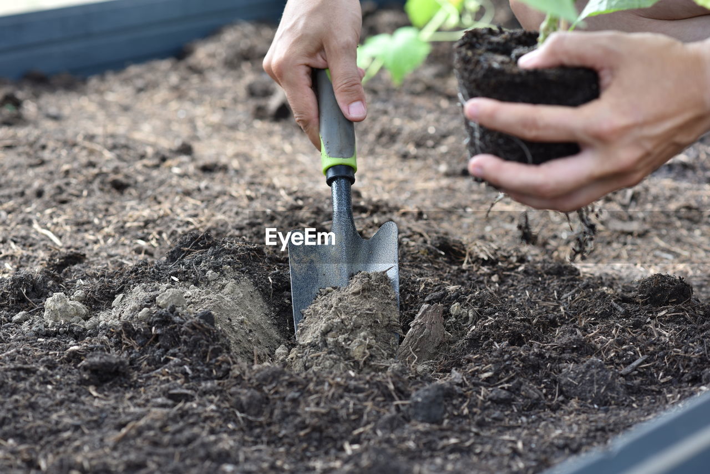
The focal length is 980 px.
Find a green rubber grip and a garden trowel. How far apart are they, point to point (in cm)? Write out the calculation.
Green rubber grip: at (333, 126), depth ≈ 77.9 cm
Garden trowel: at (344, 228), depth ≈ 77.2 cm
Difference in the image plane ≈ 8.1 cm
Depth difference = 77.9 − 77.2 = 0.7 cm
Distance = √(difference in the image plane² + depth difference²) = √(8.1² + 0.7²) = 8.1 cm
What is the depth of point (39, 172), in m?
1.02
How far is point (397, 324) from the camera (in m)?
0.72
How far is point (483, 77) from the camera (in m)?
0.64
